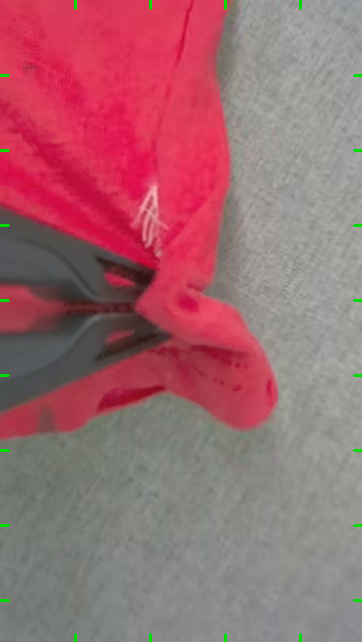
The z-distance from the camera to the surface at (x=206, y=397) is 5.2 inches.
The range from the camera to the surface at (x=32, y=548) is 5.6 inches.
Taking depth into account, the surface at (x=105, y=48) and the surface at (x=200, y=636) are 7.5 inches apart.
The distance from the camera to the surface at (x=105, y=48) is 5.4 inches.
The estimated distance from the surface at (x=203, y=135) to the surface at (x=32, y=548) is 5.5 inches.
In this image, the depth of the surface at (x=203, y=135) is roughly 5.3 inches.
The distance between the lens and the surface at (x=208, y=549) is 5.6 inches.
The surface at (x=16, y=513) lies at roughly 5.6 inches from the camera.
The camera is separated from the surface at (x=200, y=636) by 5.6 inches.
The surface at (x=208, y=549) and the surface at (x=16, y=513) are 2.4 inches apart.
